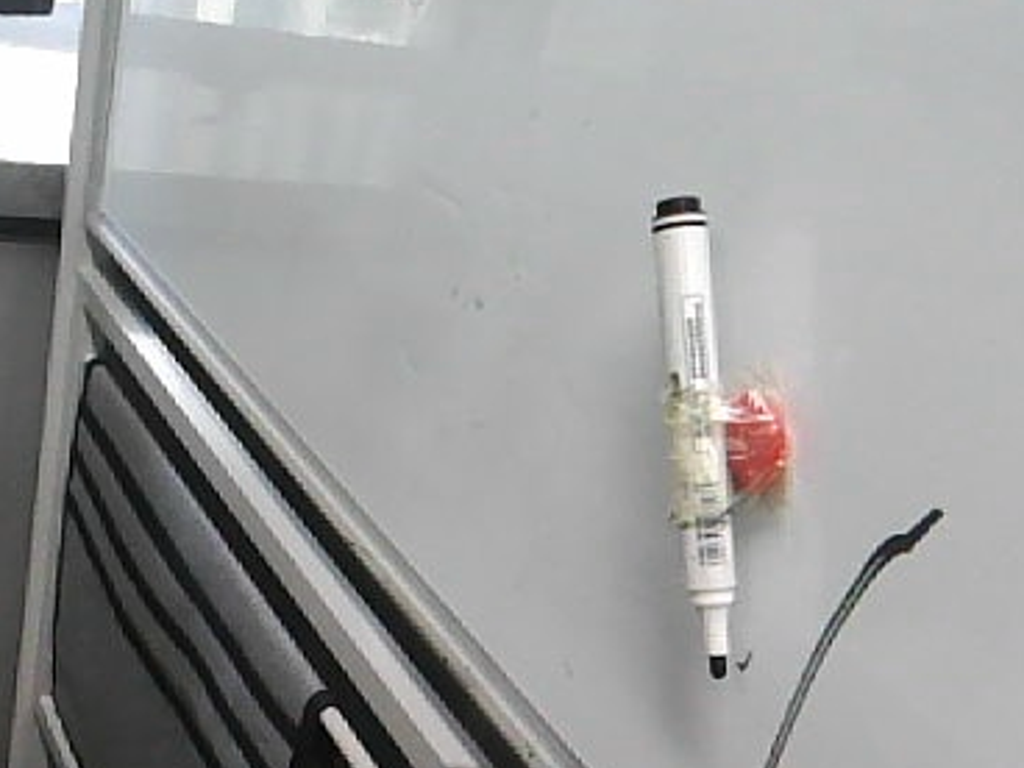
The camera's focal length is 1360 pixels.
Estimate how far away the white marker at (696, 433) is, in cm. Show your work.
True size ≈ 13.9 cm
Edge pixels: (679, 198), (715, 678)
Apparent size = √((715 − 679)² + (678 − 198)²) = 481 px
Distance from the camera = focal length × true size ÷ apparent size = 1360 × 13.9 ÷ 481 = 39.3 cm
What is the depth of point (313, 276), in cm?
65.3
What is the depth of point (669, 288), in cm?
39.0
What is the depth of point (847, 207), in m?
0.365
